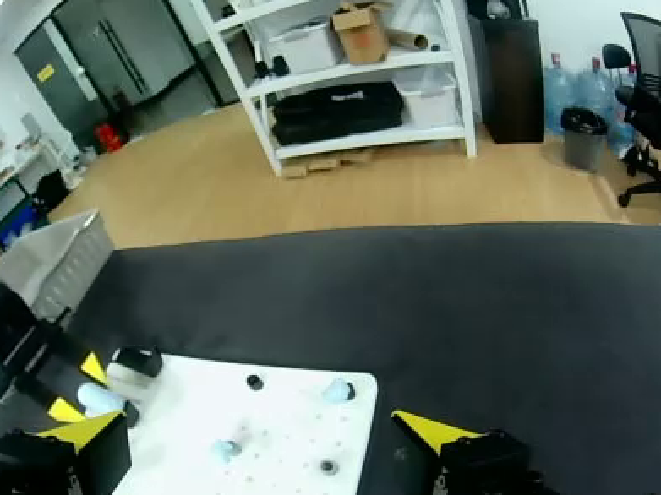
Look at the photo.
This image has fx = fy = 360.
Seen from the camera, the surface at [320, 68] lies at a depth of 1.61 meters.
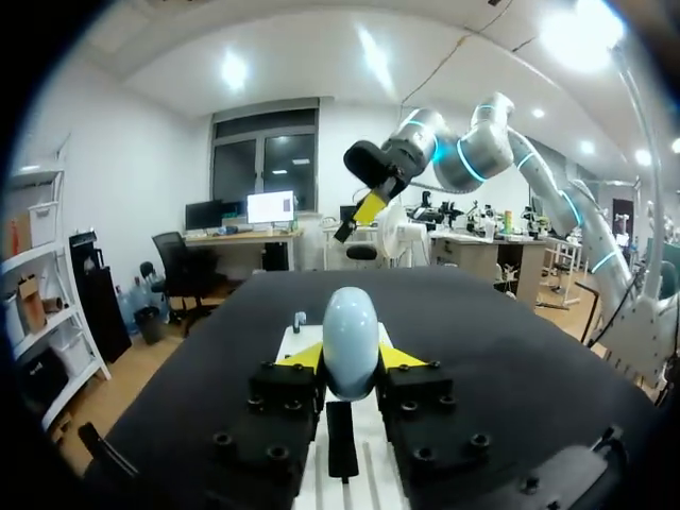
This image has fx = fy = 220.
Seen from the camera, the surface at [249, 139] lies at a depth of 2.50 meters.
